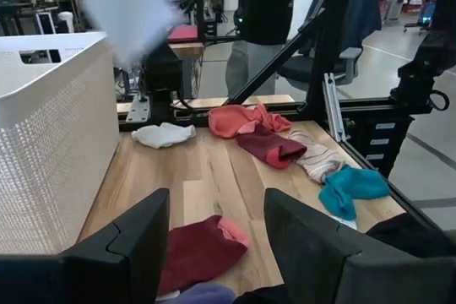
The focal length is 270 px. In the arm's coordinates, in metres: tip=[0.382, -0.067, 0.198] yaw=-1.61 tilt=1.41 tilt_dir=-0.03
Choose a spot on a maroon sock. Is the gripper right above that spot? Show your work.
Maroon sock: at (198, 254)
Where the gripper would land: below the picture
Error right in the picture ≈ -0.017 m
Error up in the picture ≈ 0.141 m
Picture right, in the arm's axes = (cos(yaw), sin(yaw)) = (cos(-1.61), sin(-1.61)) = (-0.039, -0.999)
Picture up, in the arm's axes = (-sin(yaw), cos(yaw)) = (0.999, -0.039)
Move = error right · picture right + error up · picture up = -0.017 · (-0.039, -0.999) + 0.141 · (0.999, -0.039) = (0.142, 0.011) m
Goal = tip + move = (0.382, -0.067) + (0.142, 0.011) = (0.524, -0.056) m
Distance to move = √(0.142² + 0.011²) = 0.142 m
Lined up (within 0.02 m)? 0.142 ≥ 0.02, so no
